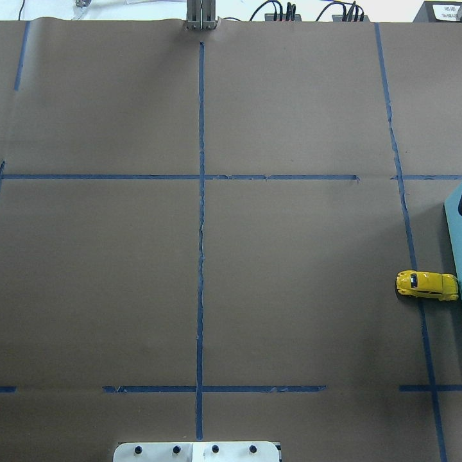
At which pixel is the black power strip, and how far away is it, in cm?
(357, 14), 112.8 cm
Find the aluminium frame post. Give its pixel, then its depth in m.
(200, 14), 0.990 m
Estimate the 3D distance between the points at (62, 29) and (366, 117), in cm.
70.8
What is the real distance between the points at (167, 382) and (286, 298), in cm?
25.5
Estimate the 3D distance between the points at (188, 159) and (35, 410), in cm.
53.2
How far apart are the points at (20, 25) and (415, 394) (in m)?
1.115
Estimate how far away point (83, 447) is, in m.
0.724
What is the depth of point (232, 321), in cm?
79.8
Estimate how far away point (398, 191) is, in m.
0.890
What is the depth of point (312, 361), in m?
0.774
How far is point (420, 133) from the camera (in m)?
0.938
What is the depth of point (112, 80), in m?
0.981
